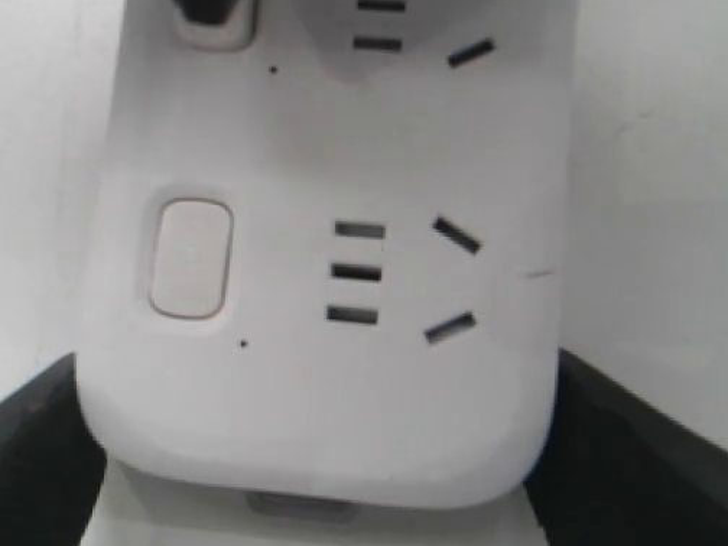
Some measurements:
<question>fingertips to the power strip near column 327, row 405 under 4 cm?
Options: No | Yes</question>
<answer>Yes</answer>
